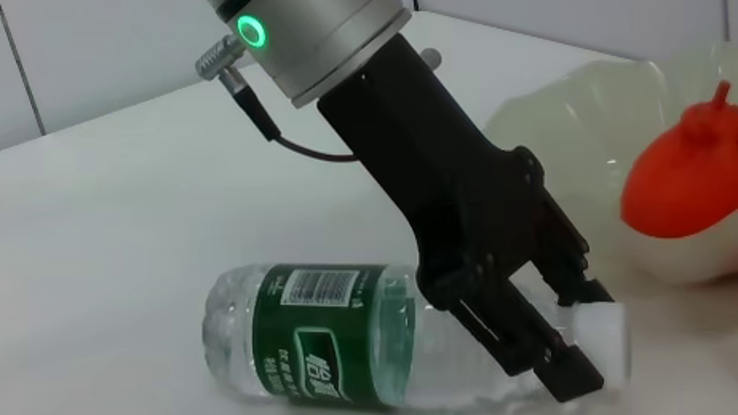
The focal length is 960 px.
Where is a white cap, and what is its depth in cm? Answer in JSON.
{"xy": [599, 324], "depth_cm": 37.9}
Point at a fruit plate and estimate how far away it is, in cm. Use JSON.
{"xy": [588, 125], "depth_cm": 57.6}
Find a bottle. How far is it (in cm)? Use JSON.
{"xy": [336, 334], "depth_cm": 40.5}
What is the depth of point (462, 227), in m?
0.345
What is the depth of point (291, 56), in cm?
34.6
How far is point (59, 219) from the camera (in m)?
0.708
